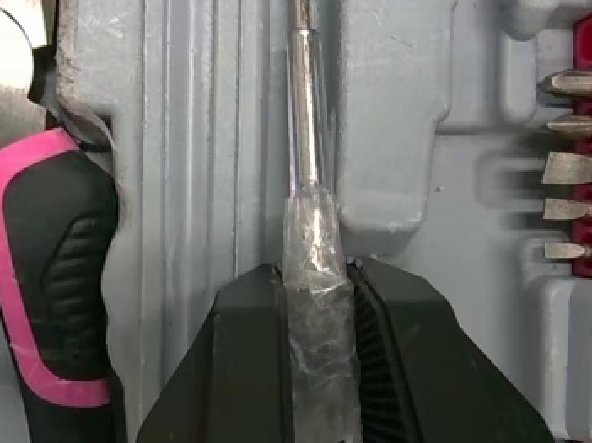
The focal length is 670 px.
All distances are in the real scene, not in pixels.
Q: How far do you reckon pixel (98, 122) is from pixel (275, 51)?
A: 3.1 centimetres
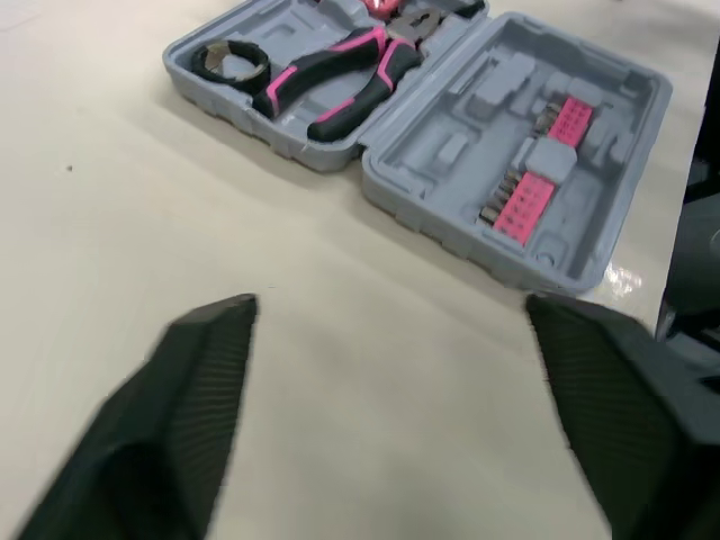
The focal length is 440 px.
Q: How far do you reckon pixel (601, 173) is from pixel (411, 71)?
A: 12.0 centimetres
